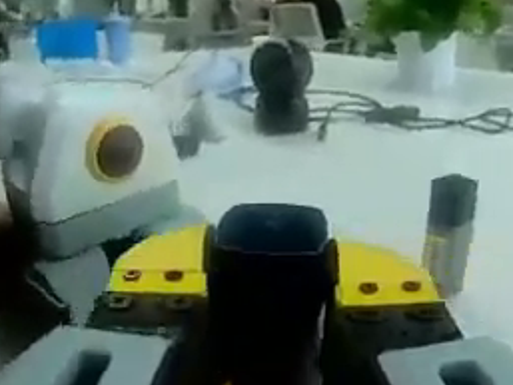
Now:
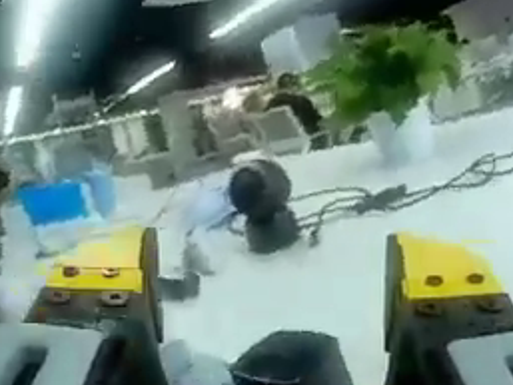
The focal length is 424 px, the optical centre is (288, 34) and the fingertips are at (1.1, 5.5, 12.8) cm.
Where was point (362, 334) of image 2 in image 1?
[352, 230]
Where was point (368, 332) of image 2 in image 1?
[359, 229]
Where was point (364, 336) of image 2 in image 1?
[354, 232]
